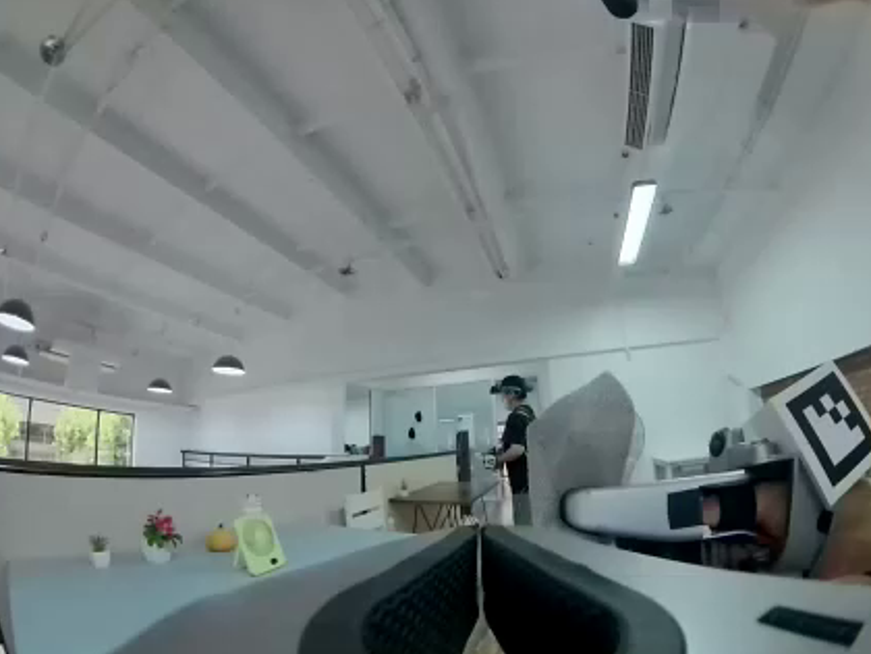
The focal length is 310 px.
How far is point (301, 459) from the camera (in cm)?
479.9
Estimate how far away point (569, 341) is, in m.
3.98
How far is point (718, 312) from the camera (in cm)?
345.8
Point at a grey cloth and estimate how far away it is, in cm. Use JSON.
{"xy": [587, 443], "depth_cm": 17.9}
